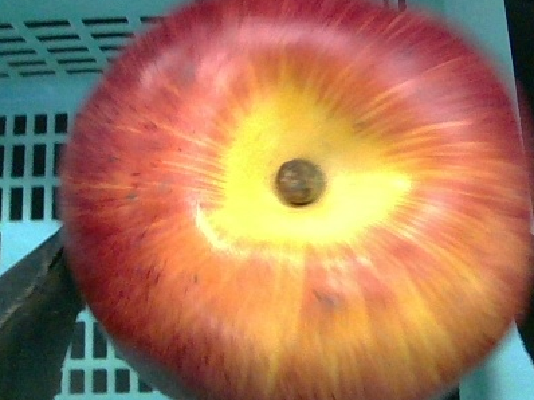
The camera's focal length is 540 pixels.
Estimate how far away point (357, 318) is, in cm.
6.7
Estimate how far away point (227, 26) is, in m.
0.08
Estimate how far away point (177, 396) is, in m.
0.07
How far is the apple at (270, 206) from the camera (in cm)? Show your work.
True size ≈ 6.9 cm
Endpoints: (62, 210), (532, 201)
Size in pixels = √((532 − 62)² + (210 − 201)²) = 470 px
Depth = focal length × true size / size in pixels = 540 × 6.9 / 470 = 7.9 cm
